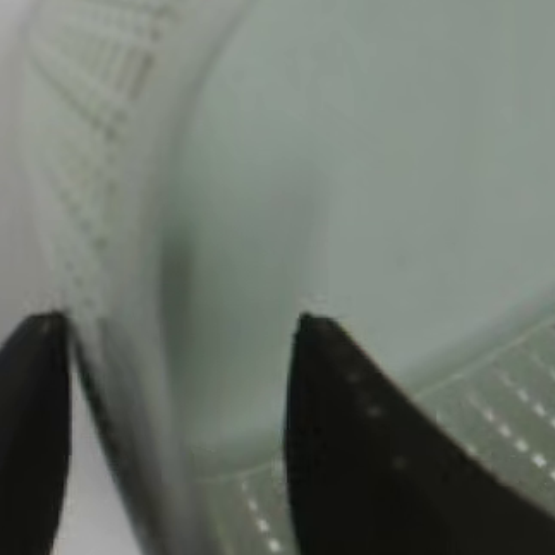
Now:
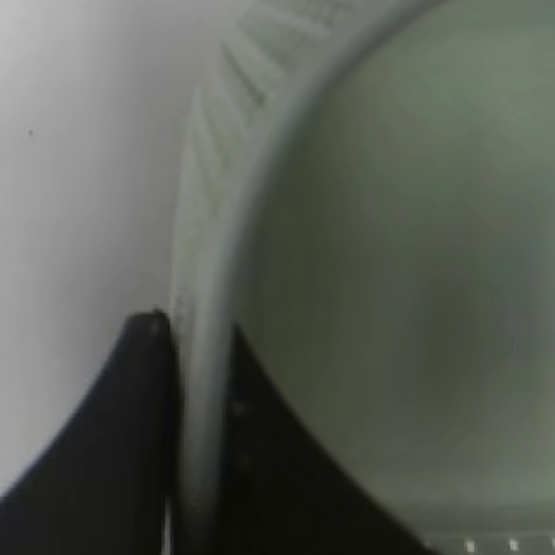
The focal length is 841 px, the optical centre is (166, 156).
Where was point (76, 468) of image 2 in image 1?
on the gripper
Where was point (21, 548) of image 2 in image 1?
on the gripper
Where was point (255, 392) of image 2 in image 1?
on the gripper
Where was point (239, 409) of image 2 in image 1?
on the gripper
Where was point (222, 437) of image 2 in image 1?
on the gripper
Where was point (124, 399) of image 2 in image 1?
on the gripper
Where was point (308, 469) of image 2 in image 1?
on the gripper
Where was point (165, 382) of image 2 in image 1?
on the gripper
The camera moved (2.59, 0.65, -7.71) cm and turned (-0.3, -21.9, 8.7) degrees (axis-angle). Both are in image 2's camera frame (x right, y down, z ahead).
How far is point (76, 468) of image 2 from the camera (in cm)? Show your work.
Match in image 1: it moves with the camera, so can't triangulate
Estimated depth ≈ 8.0 cm
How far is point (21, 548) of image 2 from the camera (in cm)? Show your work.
Match in image 1: it moves with the camera, so can't triangulate
Estimated depth ≈ 6.7 cm
